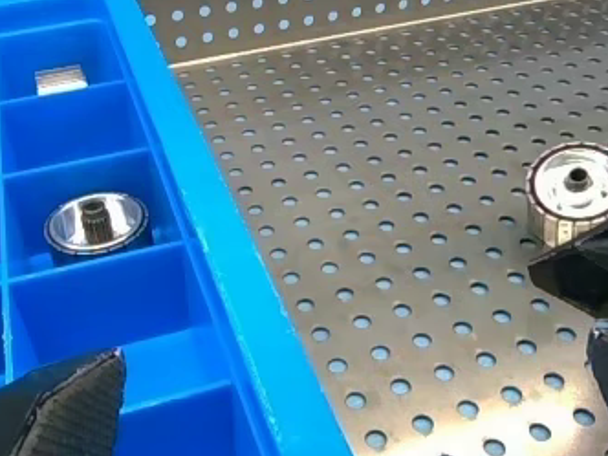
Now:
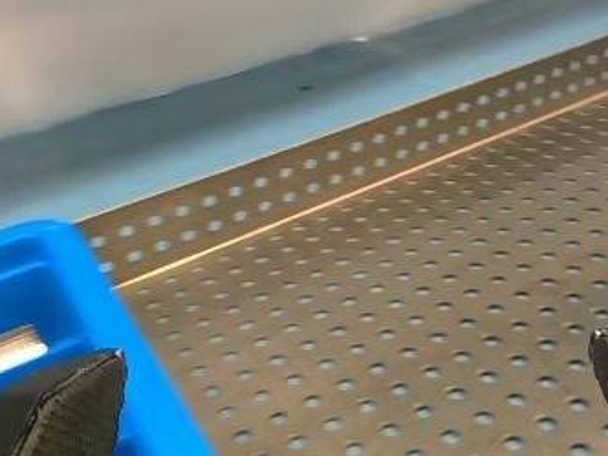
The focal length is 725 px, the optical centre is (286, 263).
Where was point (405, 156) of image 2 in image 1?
[452, 0]
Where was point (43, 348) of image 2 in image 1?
[90, 86]
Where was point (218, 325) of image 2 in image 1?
[245, 112]
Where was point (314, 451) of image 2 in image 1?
[304, 215]
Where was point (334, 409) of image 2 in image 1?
[329, 189]
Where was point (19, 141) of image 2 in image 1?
out of view
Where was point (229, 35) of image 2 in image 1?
out of view
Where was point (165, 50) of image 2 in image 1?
out of view
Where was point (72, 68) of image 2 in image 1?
out of view
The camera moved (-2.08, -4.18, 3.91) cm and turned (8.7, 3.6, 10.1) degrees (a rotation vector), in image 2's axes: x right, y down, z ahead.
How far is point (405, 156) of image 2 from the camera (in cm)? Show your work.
Match in image 1: (452, 0)
Lens distortion: small
With the camera's turn undone = (452, 0) rotated by (-8.7, -3.6, -10.1) degrees = (362, 101)
Disparity in y = 101 - 156 = -55 px
Pixels from centre = 101 - 263 = -162 px
Depth = (focal length × move down - pixels from centre × move ahead) / disparity = (725 × (-4.18) - (-162) × 3.91) / (-55) = (-3030.5 - (-633.42)) / (-55) = -2397.08 / (-55) = 43.6 cm
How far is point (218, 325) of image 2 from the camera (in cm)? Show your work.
Match in image 1: (245, 112)
Lens distortion: small
With the camera's turn undone = (245, 112) rotated by (-8.7, -3.6, -10.1) degrees = (184, 236)
Disparity in y = 236 - 325 = -89 px
Pixels from centre = 236 - 263 = -27 px
Depth = (focal length × move down - pixels from centre × move ahead) / disparity = (725 × (-4.18) - (-27) × 3.91) / (-89) = (-3030.5 - (-105.57)) / (-89) = -2924.93 / (-89) = 32.9 cm
